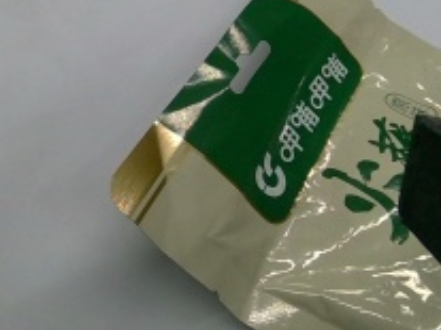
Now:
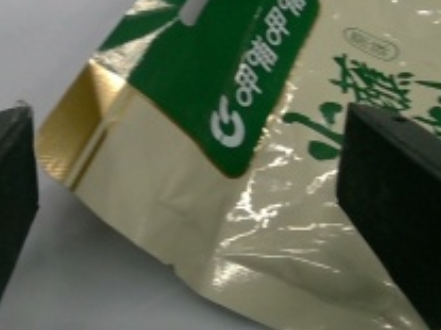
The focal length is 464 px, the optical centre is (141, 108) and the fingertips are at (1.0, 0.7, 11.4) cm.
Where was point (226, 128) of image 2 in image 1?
[270, 180]
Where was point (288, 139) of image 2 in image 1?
[326, 192]
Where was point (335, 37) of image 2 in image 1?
[376, 102]
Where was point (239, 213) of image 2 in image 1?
[279, 254]
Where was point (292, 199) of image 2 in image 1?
[328, 244]
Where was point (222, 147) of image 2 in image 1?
[265, 196]
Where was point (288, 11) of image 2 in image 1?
[331, 79]
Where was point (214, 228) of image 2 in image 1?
[255, 265]
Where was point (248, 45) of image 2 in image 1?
[292, 109]
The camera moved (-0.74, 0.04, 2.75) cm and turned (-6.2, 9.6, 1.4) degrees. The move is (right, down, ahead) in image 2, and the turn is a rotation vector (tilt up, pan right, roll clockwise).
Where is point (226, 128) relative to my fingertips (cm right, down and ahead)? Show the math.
Same point in image 1: (270, 180)
Lens distortion: small
With the camera's turn undone = (270, 180) rotated by (6.2, -9.6, -1.4) degrees = (189, 126)
Parallax in x = 189 − 226 = -37 px
Pixels from centre = 189 − 141 = 48 px
Depth = (focal length × move right − pixels from centre × move ahead) ÷ parallax = (464 × (-0.74) − 48 × 2.75) ÷ (-37) = (-343.36 − 132) ÷ (-37) = -475.36 ÷ (-37) = 12.8 cm
Right of the camera = (x − centre x) × depth ÷ focal length = (226 − 141) × 12.8 ÷ 464 = 2.3 cm
Down from the camera = (y − centre y) × depth ÷ focal length = (128 − 108) × 12.8 ÷ 464 = 0.6 cm
Offset = (right, down, depth) − fingertips = (2.3, 0.6, 12.8) − (1.0, 0.7, 11.4) = (1.3, -0.1, 1.4) cm
Is that point where the fingertips would close? maybe
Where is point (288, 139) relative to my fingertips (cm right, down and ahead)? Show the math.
Same point in image 1: (326, 192)
Lens distortion: small
With the camera's turn undone = (326, 192) rotated by (6.2, -9.6, -1.4) degrees = (240, 135)
Parallax in x = 240 − 288 = -48 px
Pixels from centre = 240 − 141 = 99 px
Depth = (focal length × move right − pixels from centre × move ahead) ÷ parallax = (464 × (-0.74) − 99 × 2.75) ÷ (-48) = (-343.36 − 272.25) ÷ (-48) = -615.61 ÷ (-48) = 12.8 cm
Right of the camera = (x − centre x) × depth ÷ focal length = (288 − 141) × 12.8 ÷ 464 = 4.1 cm
Down from the camera = (y − centre y) × depth ÷ focal length = (139 − 108) × 12.8 ÷ 464 = 0.9 cm
Offset = (right, down, depth) − fingertips = (4.1, 0.9, 12.8) − (1.0, 0.7, 11.4) = (3.1, 0.2, 1.4) cm
Is that point where the fingertips would close? maybe
